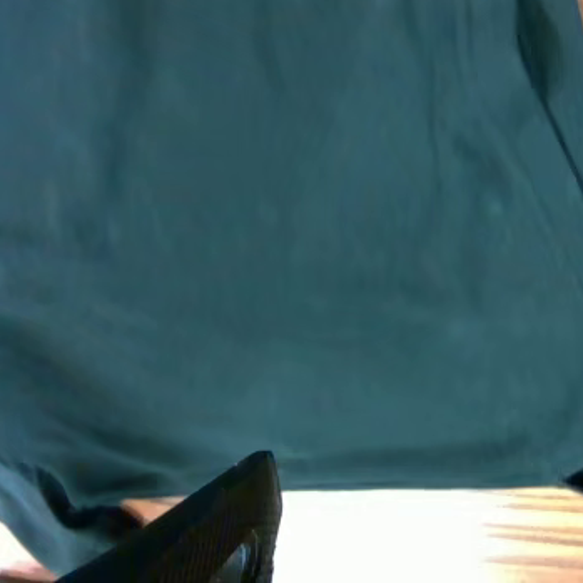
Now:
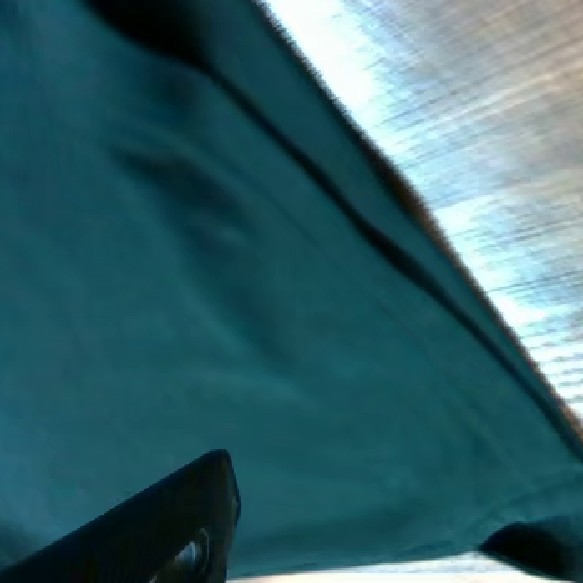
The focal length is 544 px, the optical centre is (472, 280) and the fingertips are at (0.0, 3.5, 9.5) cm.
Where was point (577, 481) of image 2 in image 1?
out of view
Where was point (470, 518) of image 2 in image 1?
[568, 454]
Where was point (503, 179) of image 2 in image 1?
out of view
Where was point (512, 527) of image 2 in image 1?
out of view
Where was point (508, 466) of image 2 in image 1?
out of view
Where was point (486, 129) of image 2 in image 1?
out of view
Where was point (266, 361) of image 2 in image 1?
[461, 303]
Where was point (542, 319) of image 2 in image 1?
out of view
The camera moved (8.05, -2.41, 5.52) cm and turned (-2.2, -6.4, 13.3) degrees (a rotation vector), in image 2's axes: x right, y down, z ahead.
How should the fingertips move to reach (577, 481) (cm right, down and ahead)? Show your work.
Match in image 1: out of view, so can't triangulate
Depth ~ 15.5 cm
Right of the camera = (x - centre x) * depth / focal length = (577 - 472) * 15.5 / 544 = 3.0 cm
Down from the camera = (y - centre y) * depth / focal length = (481 - 280) * 15.5 / 544 = 5.7 cm
Offset = (right, down, depth) - fingertips = (3.0, 5.7, 15.5) - (0.0, 3.5, 9.5) = (3.0, 2.2, 6.0) cm
Between the fingers? no
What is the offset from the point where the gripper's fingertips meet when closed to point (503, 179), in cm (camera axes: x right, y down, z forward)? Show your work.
Match in image 1: out of view, so can't triangulate
Depth ~ 10.9 cm
Right of the camera = (x - centre x) * depth / focal length = (503 - 472) * 10.9 / 544 = 0.6 cm
Down from the camera = (y - centre y) * depth / focal length = (179 - 280) * 10.9 / 544 = -2.0 cm
Offset = (right, down, depth) - fingertips = (0.6, -2.0, 10.9) - (0.0, 3.5, 9.5) = (0.6, -5.5, 1.4) cm
Between the fingers? no
